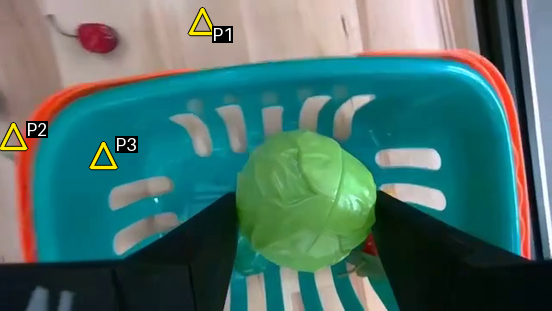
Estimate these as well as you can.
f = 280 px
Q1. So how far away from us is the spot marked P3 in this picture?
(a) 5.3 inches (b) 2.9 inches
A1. a

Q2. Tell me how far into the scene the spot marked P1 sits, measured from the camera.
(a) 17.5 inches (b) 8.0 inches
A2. b

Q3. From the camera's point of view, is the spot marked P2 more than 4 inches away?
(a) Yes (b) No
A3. a

